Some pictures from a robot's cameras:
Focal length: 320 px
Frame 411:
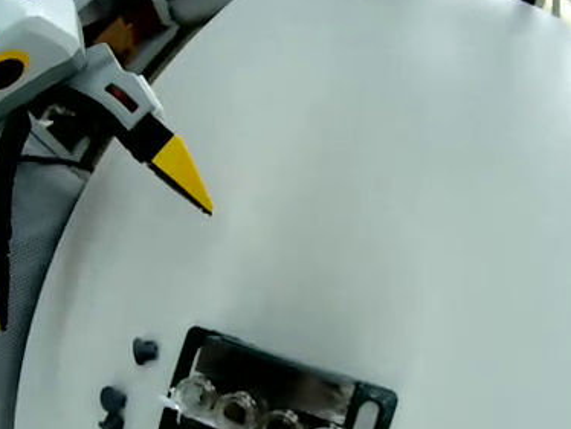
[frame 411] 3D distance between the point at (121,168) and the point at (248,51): 18.6 cm
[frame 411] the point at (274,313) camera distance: 20.0 cm
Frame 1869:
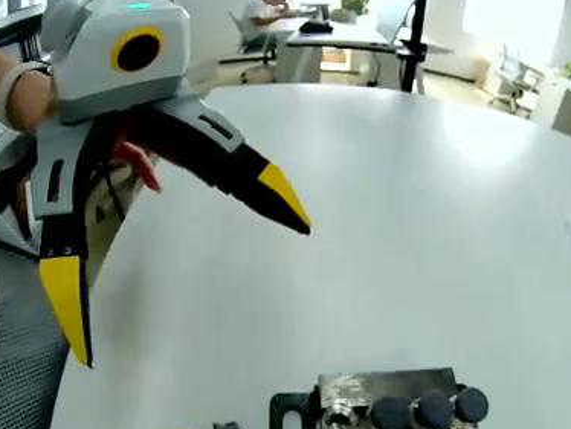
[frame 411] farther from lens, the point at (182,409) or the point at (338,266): The point at (338,266)
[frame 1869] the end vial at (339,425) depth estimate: 13.2 cm
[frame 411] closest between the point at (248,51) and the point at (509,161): The point at (509,161)
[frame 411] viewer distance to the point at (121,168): 28.3 cm
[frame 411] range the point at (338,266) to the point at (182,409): 13.0 cm
